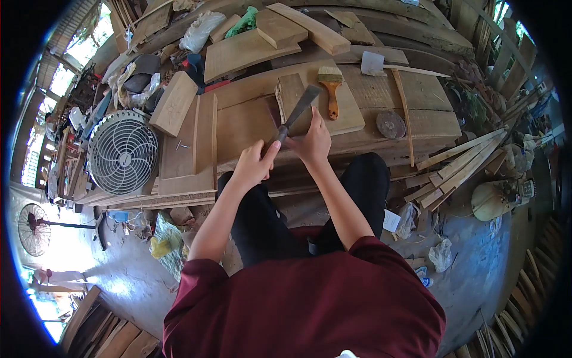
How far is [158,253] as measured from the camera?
104.5 cm

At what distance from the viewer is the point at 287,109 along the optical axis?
42.0cm

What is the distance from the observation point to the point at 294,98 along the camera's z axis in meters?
0.42

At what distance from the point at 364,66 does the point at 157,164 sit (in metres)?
0.80

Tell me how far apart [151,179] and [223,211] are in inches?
15.58

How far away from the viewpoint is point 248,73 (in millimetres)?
550

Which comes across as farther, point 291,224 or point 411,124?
point 291,224

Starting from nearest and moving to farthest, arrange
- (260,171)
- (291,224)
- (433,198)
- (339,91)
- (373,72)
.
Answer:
(260,171) → (339,91) → (373,72) → (433,198) → (291,224)

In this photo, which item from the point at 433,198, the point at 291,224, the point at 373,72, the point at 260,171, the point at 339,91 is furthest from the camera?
the point at 291,224

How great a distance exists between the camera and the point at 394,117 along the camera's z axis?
458 mm

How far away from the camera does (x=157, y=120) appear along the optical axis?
351 mm

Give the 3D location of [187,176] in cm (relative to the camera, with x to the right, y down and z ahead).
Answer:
(-26.4, -2.1, 42.1)

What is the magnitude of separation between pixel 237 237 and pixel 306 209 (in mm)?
620

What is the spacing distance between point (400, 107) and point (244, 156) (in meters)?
0.51

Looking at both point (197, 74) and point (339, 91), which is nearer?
point (339, 91)

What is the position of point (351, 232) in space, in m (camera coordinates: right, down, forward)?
(0.138, 0.106, 0.387)

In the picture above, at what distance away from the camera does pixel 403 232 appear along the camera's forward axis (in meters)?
0.92

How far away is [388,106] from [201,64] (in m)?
0.67

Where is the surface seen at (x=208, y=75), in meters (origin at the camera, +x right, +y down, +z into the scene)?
(-0.262, -0.355, 0.475)

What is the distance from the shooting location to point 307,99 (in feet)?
1.22

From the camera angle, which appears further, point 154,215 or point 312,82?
point 154,215

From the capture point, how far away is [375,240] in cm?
35.6

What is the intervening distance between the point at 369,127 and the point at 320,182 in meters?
0.23
